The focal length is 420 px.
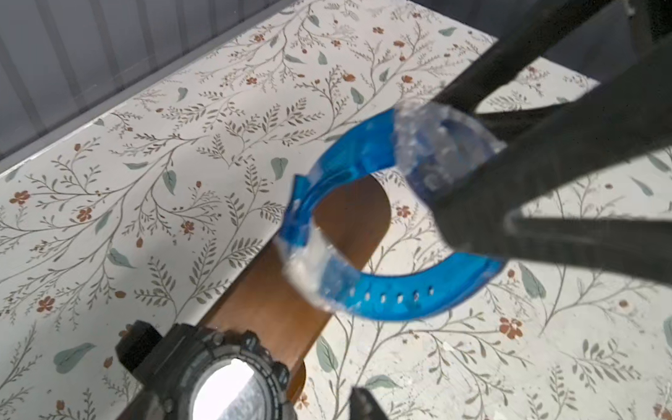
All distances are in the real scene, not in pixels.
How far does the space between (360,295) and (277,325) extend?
61mm

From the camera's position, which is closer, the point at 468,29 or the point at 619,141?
the point at 619,141

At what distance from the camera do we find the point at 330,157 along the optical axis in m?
0.134

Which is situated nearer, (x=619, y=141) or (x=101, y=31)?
(x=619, y=141)

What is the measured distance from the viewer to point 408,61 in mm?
584

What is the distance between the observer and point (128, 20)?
0.455 metres

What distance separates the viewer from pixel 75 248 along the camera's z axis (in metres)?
0.351

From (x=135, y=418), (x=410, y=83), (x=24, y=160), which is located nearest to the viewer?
(x=135, y=418)

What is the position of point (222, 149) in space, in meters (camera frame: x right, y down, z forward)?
(-0.128, -0.064, 0.447)

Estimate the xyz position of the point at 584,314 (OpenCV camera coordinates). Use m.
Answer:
(0.198, 0.079, 0.406)

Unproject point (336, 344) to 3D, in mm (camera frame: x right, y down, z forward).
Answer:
(-4, 100, 351)

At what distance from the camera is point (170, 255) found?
1.201 ft

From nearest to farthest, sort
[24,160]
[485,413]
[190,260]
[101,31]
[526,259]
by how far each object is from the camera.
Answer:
1. [526,259]
2. [485,413]
3. [190,260]
4. [24,160]
5. [101,31]

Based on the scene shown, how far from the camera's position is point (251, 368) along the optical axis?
166mm

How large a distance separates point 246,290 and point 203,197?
23.7 centimetres

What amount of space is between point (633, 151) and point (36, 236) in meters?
0.428

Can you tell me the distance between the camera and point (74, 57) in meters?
0.419

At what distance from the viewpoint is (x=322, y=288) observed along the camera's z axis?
0.144 meters

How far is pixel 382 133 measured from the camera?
0.125m

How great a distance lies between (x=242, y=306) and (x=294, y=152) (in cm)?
28.9

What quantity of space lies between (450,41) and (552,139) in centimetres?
58.2

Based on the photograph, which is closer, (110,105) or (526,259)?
(526,259)

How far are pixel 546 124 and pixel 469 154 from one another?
27 mm
